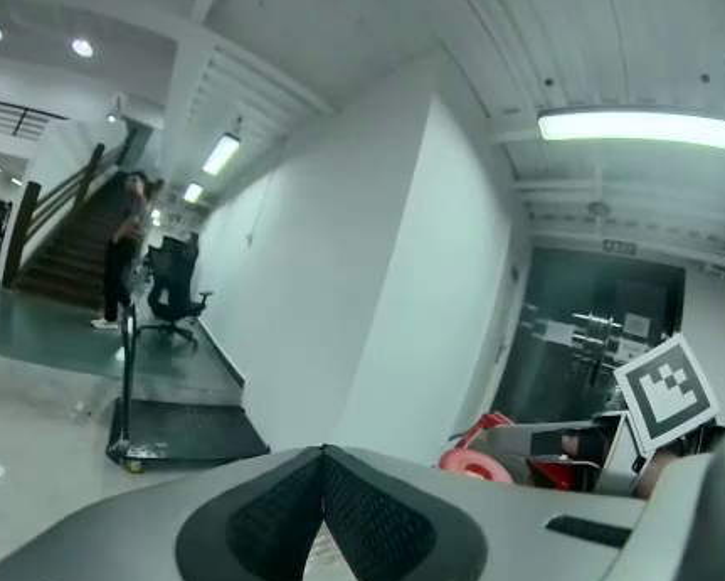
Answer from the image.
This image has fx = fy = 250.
The point at (306, 85) is how far from the camera? Answer in a sentence. Answer: The depth is 1.78 meters.
does the point at (513, 280) exceed 1 meter in distance from the camera
Return a boolean. Answer: True
Are the camera and the point at (261, 197) separated by more than 5 meters? Return a boolean. Answer: False
Out of the point at (364, 133) and the point at (529, 223), which is closer in? Tell me briefly. Answer: The point at (364, 133), I think.
Judge whether the point at (288, 98) lies more than 0.87 meters away from the camera. Return a boolean. Answer: True
Compute the depth of the point at (510, 241) in camera coordinates. Tell me briefly. Answer: Depth: 2.53 meters.
If you stretched a string from the point at (513, 280) straight to the point at (529, 223), how long would it be? Answer in a sentence. Answer: That's roughly 0.85 meters.
Measure the point at (306, 85) to the point at (364, 133), straight line. Tell me briefly. Answer: Looks like 0.74 meters.
